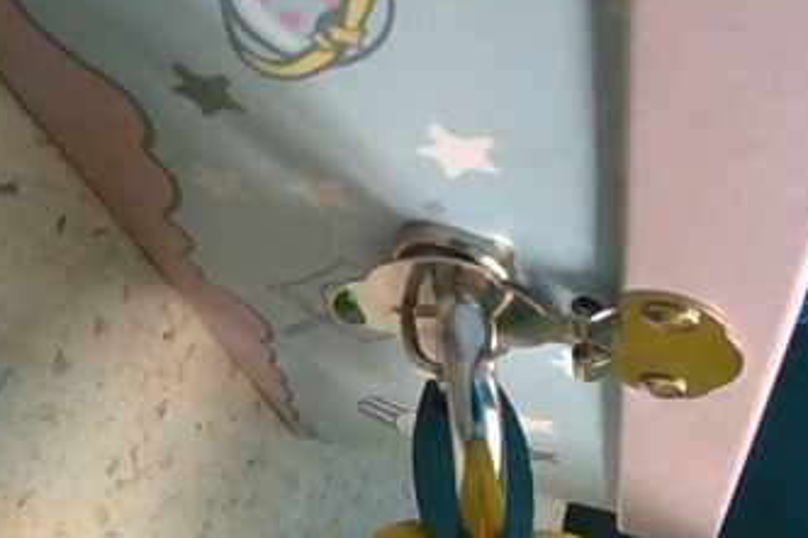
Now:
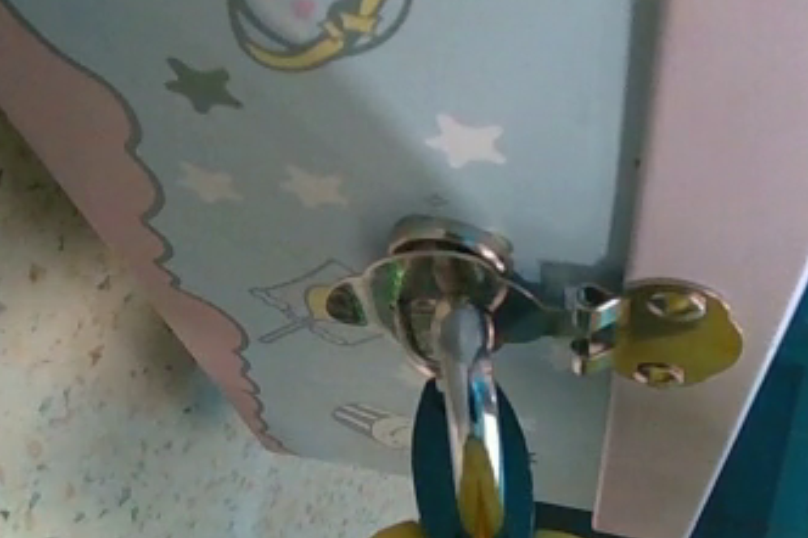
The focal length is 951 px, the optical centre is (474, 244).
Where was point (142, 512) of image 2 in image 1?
out of view
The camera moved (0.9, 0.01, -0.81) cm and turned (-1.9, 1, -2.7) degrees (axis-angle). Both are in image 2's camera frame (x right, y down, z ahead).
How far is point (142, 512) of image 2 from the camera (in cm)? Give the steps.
Match in image 1: out of view, so can't triangulate
Depth by eye ≈ 15.7 cm
